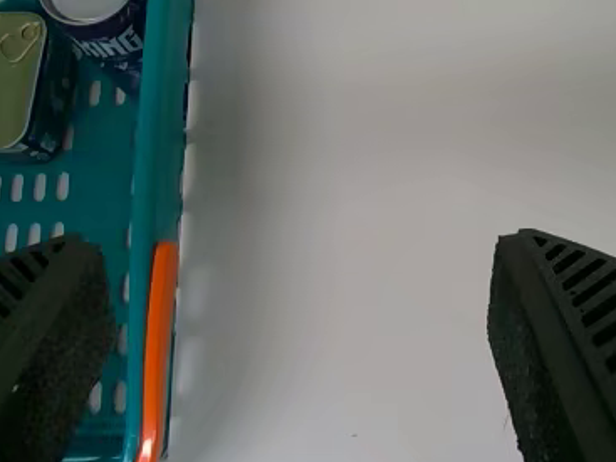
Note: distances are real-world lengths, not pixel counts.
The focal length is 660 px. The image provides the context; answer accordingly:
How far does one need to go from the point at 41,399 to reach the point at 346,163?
232 mm

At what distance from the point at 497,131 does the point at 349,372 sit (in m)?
0.13

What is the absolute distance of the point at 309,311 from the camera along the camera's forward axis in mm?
301

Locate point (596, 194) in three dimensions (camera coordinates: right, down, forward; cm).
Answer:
(13.2, -1.7, 29.1)

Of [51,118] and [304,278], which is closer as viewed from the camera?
[304,278]

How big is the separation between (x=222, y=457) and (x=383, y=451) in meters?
0.07

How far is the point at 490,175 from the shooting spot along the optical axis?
300mm

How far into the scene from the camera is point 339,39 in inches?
12.73

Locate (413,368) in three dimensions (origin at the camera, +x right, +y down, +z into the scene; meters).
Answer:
(0.047, 0.060, 0.290)

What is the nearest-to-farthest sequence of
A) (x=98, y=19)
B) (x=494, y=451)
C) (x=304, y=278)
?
(x=494, y=451)
(x=304, y=278)
(x=98, y=19)

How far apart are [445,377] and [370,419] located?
0.123 feet

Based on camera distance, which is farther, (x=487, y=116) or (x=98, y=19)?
(x=98, y=19)

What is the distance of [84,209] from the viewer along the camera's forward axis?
48.0 cm

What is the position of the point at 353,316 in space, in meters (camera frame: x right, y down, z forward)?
(0.021, 0.038, 0.298)

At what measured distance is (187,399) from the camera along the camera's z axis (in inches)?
11.90

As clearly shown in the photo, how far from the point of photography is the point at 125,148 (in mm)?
484

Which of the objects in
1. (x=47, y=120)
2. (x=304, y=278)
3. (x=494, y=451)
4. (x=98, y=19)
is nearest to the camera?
(x=494, y=451)

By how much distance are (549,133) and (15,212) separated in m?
0.38

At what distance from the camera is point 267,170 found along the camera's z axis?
316 mm

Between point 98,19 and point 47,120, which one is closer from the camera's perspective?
point 98,19

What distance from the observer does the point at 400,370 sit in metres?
0.29

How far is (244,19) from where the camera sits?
0.33 metres

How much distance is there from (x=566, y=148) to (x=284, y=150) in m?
0.13
